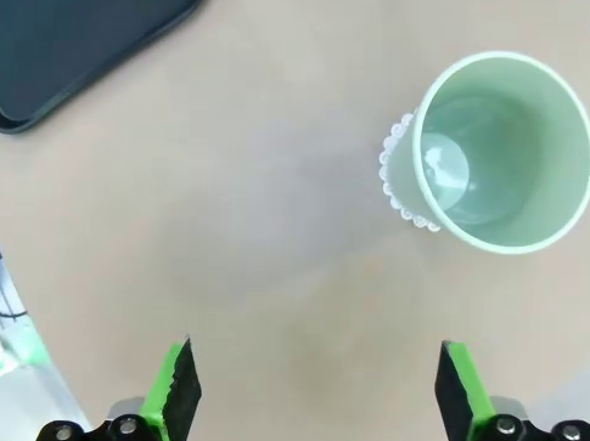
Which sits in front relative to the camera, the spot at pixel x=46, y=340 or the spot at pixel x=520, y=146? The spot at pixel x=520, y=146.
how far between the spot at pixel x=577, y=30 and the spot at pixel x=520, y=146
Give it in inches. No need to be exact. 8 in.
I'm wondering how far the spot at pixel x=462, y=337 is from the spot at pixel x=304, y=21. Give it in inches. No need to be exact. 11 in.
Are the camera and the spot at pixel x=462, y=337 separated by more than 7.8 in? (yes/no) Yes.
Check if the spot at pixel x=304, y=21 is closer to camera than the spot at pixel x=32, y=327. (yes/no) Yes.
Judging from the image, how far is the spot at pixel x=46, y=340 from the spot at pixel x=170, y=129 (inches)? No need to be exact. 9 in.
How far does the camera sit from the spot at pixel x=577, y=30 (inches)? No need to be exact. 12 in.
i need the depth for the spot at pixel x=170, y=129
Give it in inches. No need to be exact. 13 in.
